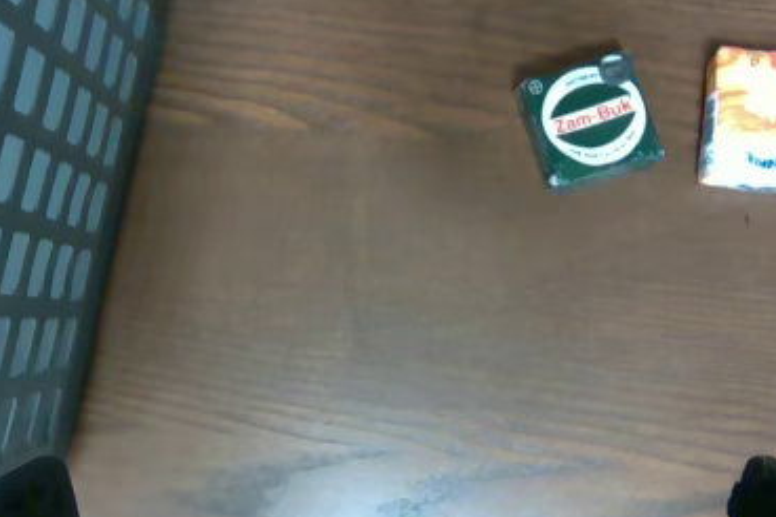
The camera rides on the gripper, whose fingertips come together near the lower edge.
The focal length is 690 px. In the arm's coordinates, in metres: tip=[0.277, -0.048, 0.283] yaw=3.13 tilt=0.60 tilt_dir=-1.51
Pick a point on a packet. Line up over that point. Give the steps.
Packet: at (758, 150)
Going straight down, the gripper lands at: (416, 392)
Offset right in the picture ≈ 0.181 m
Offset up in the picture ≈ 0.130 m
Picture right, in the arm's axes = (cos(yaw), sin(yaw)) = (cos(3.13), sin(3.13)) = (-1.000, 0.012)
Picture up, in the arm's axes = (-sin(yaw), cos(yaw)) = (-0.012, -1.000)
Move = offset right × picture right + offset up × picture up = 0.181 × (-1.000, 0.012) + 0.130 × (-0.012, -1.000) = (-0.183, -0.128) m
New position = tip + move = (0.277, -0.048) + (-0.183, -0.128) = (0.094, -0.176) m
Distance to move = √((-0.183)² + (-0.128)²) = 0.223 m
Lined up before moving (within 0.02 m)? 0.223 ≥ 0.02, so no
